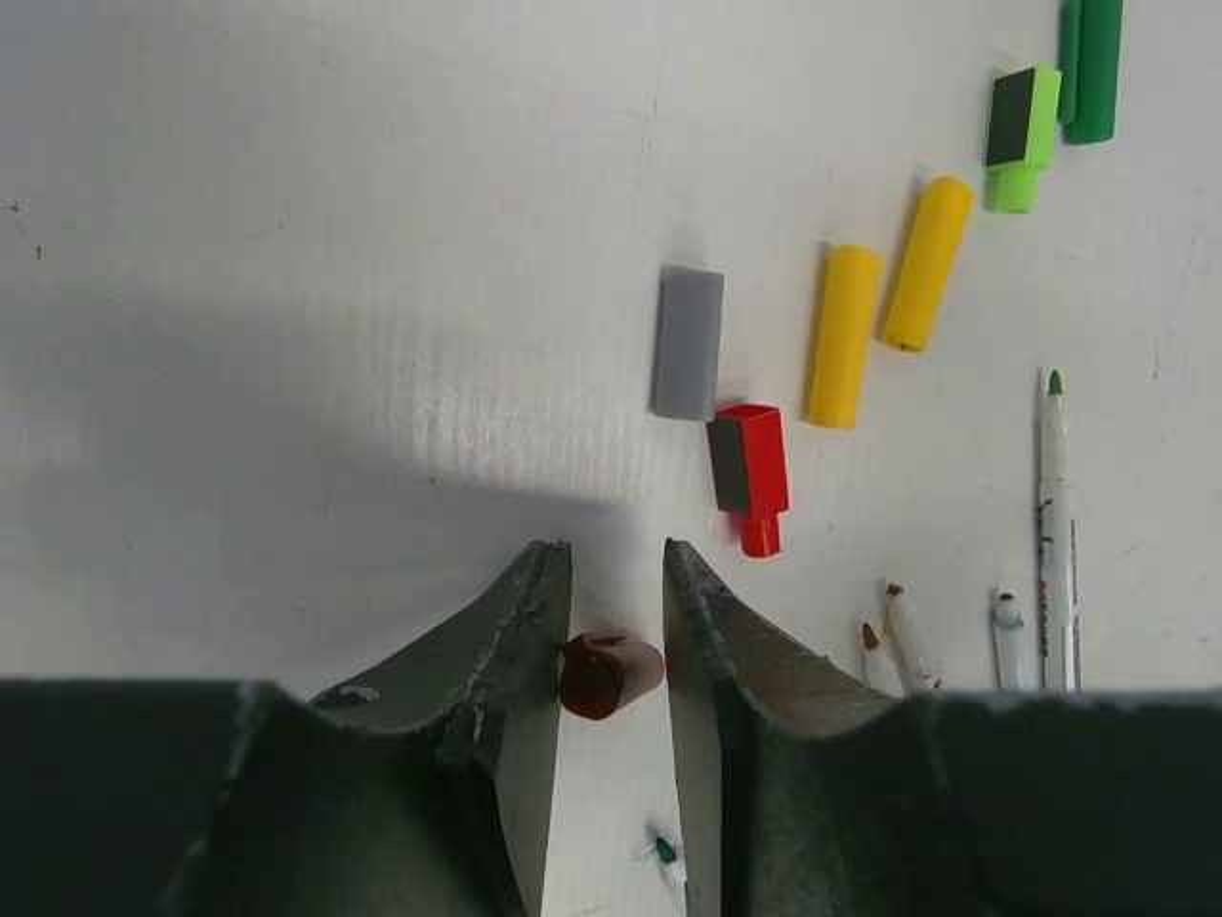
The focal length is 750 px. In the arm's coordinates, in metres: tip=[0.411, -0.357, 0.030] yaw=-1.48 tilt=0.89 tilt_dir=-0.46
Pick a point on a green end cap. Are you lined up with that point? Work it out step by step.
Green end cap: pixel (1093, 125)
Going straight down, the gripper lands at: (588, 546)
Error right in the picture ≈ 0.152 m
Error up in the picture ≈ 0.104 m
Picture right, in the arm's axes = (cos(yaw), sin(yaw)) = (cos(-1.48), sin(-1.48)) = (0.091, -0.996)
Picture up, in the arm's axes = (-sin(yaw), cos(yaw)) = (0.996, 0.091)
Move = error right × picture right + error up × picture up = 0.152 × (0.091, -0.996) + 0.104 × (0.996, 0.091) = (0.117, -0.142) m
New position = tip + move = (0.411, -0.357) + (0.117, -0.142) = (0.528, -0.499) m
Distance to move = √(0.117² + (-0.142)²) = 0.184 m
Lined up (within 0.02 m)? 0.184 ≥ 0.02, so no
